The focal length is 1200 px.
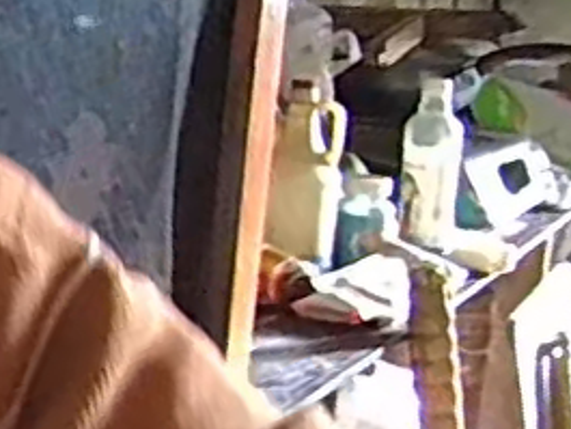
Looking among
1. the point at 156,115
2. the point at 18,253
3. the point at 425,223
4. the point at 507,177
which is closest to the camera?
the point at 18,253

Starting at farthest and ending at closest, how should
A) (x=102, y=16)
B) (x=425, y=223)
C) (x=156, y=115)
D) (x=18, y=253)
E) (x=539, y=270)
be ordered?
(x=539, y=270)
(x=425, y=223)
(x=156, y=115)
(x=102, y=16)
(x=18, y=253)

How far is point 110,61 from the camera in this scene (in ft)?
1.885

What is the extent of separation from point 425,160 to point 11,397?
3.835 feet

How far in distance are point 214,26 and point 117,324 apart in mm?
430

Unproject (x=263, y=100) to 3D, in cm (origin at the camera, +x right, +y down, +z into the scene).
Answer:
(-1.3, -6.7, 71.1)

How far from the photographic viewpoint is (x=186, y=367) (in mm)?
267

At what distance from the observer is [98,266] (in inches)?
10.14

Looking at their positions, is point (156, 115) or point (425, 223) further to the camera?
point (425, 223)

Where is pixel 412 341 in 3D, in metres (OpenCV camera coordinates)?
(0.122, 0.122, 1.161)

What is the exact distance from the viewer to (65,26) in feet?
1.762

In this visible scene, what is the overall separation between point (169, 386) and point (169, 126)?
1.269 feet

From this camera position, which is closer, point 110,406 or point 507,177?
point 110,406

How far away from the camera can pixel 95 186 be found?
57.9 centimetres

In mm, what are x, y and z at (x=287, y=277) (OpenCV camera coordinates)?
(2, 61, 1182)

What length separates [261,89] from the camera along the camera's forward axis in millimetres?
708

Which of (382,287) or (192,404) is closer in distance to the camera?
(192,404)

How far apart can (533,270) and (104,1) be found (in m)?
1.484

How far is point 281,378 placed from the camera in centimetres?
98.1

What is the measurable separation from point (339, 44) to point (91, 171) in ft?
3.211

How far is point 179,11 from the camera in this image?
0.625 meters

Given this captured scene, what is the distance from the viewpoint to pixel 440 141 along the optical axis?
137.2 cm

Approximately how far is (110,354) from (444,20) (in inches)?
56.75
